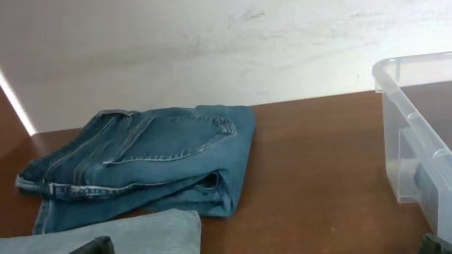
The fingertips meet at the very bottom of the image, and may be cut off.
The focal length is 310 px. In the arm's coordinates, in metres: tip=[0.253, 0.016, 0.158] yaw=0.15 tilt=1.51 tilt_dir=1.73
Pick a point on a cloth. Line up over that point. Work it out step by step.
Cloth: at (154, 238)
Where the gripper would land: below the picture
Error right in the picture ≈ -0.122 m
Error up in the picture ≈ 0.134 m
Picture right, in the arm's axes = (cos(yaw), sin(yaw)) = (cos(0.15), sin(0.15)) = (0.989, 0.149)
Picture up, in the arm's axes = (-sin(yaw), cos(yaw)) = (-0.149, 0.989)
Move = error right * picture right + error up * picture up = -0.122 * (0.989, 0.149) + 0.134 * (-0.149, 0.989) = (-0.141, 0.114) m
Target = tip + move = (0.253, 0.016) + (-0.141, 0.114) = (0.112, 0.130) m
Distance to move = sqrt((-0.141)^2 + 0.114^2) = 0.181 m
Already lined up (within 0.02 m)? 0.181 >= 0.02, so no
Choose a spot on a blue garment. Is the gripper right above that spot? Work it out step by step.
Blue garment: at (154, 160)
Where the gripper would land: below the picture
Error right in the picture ≈ -0.155 m
Error up in the picture ≈ 0.246 m
Picture right, in the arm's axes = (cos(yaw), sin(yaw)) = (cos(0.15), sin(0.15)) = (0.989, 0.149)
Picture up, in the arm's axes = (-sin(yaw), cos(yaw)) = (-0.149, 0.989)
Move = error right * picture right + error up * picture up = -0.155 * (0.989, 0.149) + 0.246 * (-0.149, 0.989) = (-0.190, 0.220) m
Target = tip + move = (0.253, 0.016) + (-0.190, 0.220) = (0.063, 0.236) m
Distance to move = sqrt((-0.190)^2 + 0.220^2) = 0.291 m
Lined up (within 0.02 m)? 0.291 >= 0.02, so no
